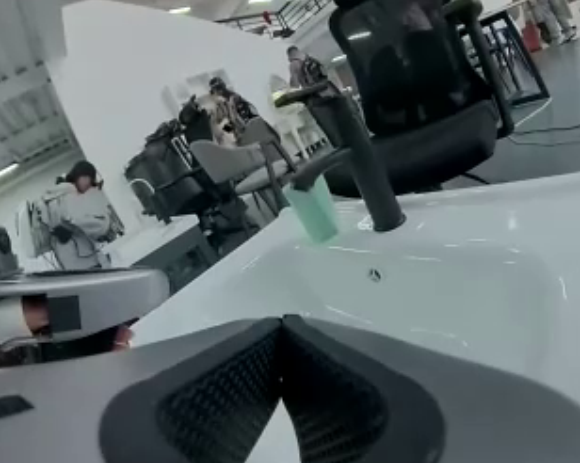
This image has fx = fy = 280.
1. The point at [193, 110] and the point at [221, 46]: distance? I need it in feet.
About 8.3 ft.
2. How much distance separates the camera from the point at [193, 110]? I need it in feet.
About 6.2 ft.
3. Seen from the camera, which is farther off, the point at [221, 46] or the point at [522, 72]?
The point at [221, 46].
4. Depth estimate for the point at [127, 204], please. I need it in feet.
About 8.4 ft.
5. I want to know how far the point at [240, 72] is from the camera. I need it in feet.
About 12.4 ft.
